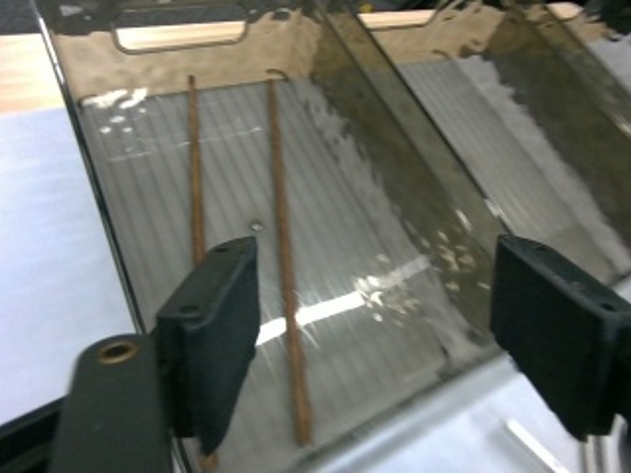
| the spot at pixel <32, 308> depth from viewpoint (inches) | 8.7 |
| the spot at pixel <545, 24> distance from lens (inches) | 13.0 |
| the spot at pixel <273, 282> distance to camera (inches) | 9.9 |
| camera range to the spot at pixel <306, 209> (inches) | 11.1 |
